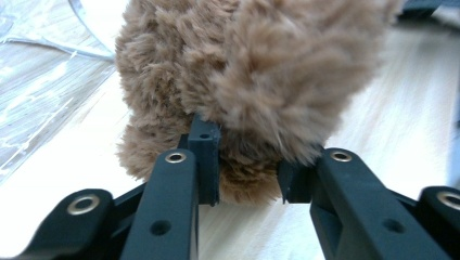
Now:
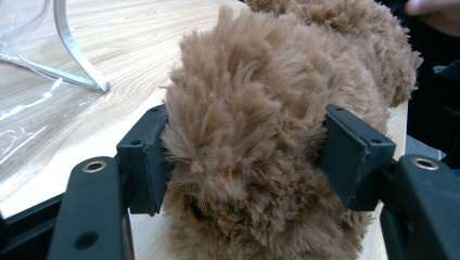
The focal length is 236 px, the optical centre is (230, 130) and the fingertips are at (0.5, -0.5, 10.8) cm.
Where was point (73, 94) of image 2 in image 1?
[95, 67]
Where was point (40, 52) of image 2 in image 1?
[62, 32]
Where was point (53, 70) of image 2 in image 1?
[76, 47]
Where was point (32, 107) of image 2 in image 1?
[60, 82]
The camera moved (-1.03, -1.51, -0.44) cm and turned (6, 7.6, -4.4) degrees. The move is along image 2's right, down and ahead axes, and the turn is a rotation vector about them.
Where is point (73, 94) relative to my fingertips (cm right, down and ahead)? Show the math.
Same point in image 1: (95, 67)
Lens distortion: small
With the camera's turn undone = (95, 67) rotated by (-6, -7.6, 4.4) degrees = (59, 77)
Disparity in y = 77 − 94 = -17 px
Pixels from centre = 77 − 130 = -53 px
Depth = (focal length × move down − pixels from centre × move ahead) / disparity = (236 × (-1.51) − (-53) × (-0.44)) / (-17) = (-356.36 − 23.32) / (-17) = -379.68 / (-17) = 22.3 cm
Right of the camera ≈ -15.0 cm
Down from the camera ≈ -3.4 cm
Offset = (right, down, depth) − fingertips = (-15.0, -3.4, 22.3) − (0.5, -0.5, 10.8) = (-15.5, -2.9, 11.5) cm
Is that point where the fingertips would close? no
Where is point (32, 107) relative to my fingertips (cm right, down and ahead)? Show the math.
Same point in image 1: (60, 82)
Lens distortion: small
With the camera's turn undone = (60, 82) rotated by (-6, -7.6, 4.4) degrees = (15, 88)
Disparity in y = 88 − 107 = -19 px
Pixels from centre = 88 − 130 = -42 px
Depth = (focal length × move down − pixels from centre × move ahead) / disparity = (236 × (-1.51) − (-42) × (-0.44)) / (-19) = (-356.36 − 18.48) / (-19) = -374.84 / (-19) = 19.7 cm
Right of the camera ≈ -16.7 cm
Down from the camera ≈ -1.9 cm
Offset = (right, down, depth) − fingertips = (-16.7, -1.9, 19.7) − (0.5, -0.5, 10.8) = (-17.2, -1.4, 8.9) cm
Is that point where the fingertips would close? no
